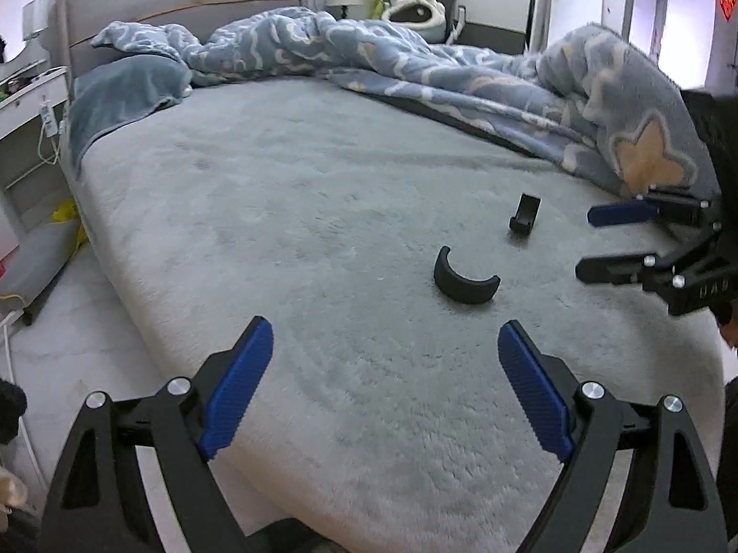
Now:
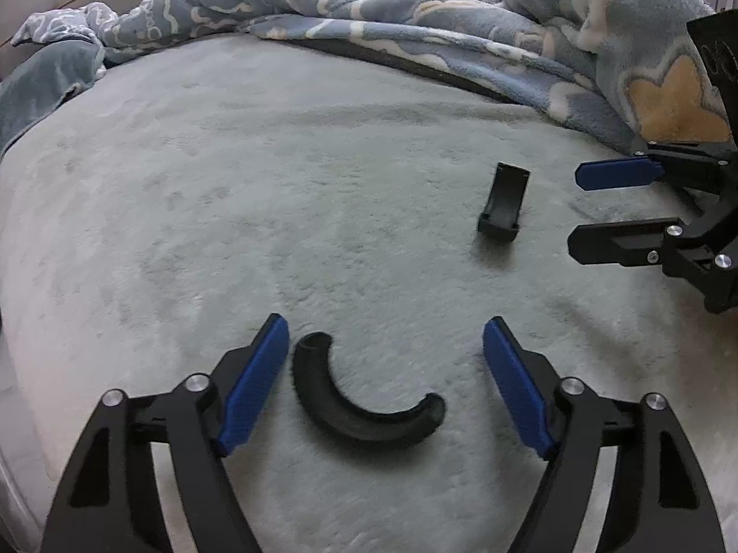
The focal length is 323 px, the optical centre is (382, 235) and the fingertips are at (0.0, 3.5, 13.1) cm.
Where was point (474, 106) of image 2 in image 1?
[510, 159]
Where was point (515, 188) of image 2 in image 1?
[531, 210]
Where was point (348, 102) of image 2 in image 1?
[423, 151]
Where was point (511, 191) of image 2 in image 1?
[529, 212]
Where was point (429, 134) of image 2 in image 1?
[478, 176]
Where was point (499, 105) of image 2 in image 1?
[527, 159]
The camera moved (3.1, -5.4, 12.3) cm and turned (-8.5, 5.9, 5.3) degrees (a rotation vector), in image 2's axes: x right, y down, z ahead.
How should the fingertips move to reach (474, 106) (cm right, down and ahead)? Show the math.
In image 1: (510, 159)
Lens distortion: small
With the camera's turn undone = (510, 159) rotated by (8.5, -5.9, -5.3) degrees = (468, 99)
Parallax in y = 99 - 106 = -7 px, too small to triangulate
Estimated depth: about 26.9 cm
Right of the camera: about 8.4 cm
Down from the camera: about -11.8 cm
Offset = (right, down, depth) - fingertips = (8.4, -11.8, 26.9) - (0.0, 3.5, 13.1) = (8.4, -15.3, 13.8) cm
Between the fingers? no
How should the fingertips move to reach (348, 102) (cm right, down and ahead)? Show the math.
In image 1: (423, 151)
Lens distortion: too large to triangulate
Estimated depth: about 27.0 cm
Right of the camera: about -3.1 cm
Down from the camera: about -11.8 cm
Offset = (right, down, depth) - fingertips = (-3.1, -11.8, 27.0) - (0.0, 3.5, 13.1) = (-3.1, -15.3, 13.9) cm
Between the fingers? no
